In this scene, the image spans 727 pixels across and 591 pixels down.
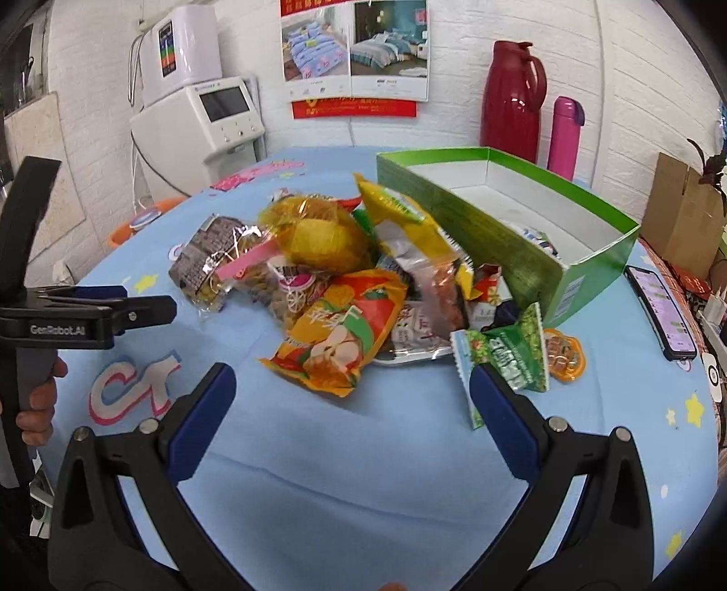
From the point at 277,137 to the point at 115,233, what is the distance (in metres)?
0.596

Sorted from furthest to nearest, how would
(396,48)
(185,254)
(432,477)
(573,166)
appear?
(396,48)
(573,166)
(185,254)
(432,477)

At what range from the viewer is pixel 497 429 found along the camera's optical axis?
0.076 m

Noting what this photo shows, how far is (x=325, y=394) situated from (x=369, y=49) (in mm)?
719

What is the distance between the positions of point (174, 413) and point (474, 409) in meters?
0.144

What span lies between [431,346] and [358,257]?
0.281 ft

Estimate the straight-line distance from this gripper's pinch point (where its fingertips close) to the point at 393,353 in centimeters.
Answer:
4.5

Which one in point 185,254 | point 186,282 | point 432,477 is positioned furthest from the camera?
point 185,254

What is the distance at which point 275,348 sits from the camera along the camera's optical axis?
0.191 metres

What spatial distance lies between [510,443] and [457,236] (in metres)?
0.190

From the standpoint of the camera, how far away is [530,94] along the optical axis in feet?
1.161

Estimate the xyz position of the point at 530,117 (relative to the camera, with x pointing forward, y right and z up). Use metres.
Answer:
(0.380, 0.343, 0.324)

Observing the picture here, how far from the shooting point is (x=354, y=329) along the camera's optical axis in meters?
0.150

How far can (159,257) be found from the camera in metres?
0.315

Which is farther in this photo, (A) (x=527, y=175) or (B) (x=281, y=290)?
(A) (x=527, y=175)

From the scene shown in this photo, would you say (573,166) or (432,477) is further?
(573,166)

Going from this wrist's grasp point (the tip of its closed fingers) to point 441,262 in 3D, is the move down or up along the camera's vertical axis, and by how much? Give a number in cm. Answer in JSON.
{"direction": "up", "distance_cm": 5.0}

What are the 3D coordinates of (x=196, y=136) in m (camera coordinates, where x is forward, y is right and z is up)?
(0.579, -0.406, 0.394)

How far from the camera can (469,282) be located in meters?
0.163

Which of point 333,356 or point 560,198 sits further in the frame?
point 560,198

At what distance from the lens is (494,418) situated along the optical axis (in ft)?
0.261

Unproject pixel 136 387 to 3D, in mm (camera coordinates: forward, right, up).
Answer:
(164, -171, -80)

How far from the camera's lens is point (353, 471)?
0.122m

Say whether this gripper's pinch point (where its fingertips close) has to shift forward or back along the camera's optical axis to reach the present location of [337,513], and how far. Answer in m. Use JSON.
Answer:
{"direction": "back", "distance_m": 0.025}

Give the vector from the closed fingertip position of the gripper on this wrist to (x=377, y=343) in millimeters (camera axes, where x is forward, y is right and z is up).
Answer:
(25, 14, 5)

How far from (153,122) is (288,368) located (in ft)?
2.992

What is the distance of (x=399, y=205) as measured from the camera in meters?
0.162
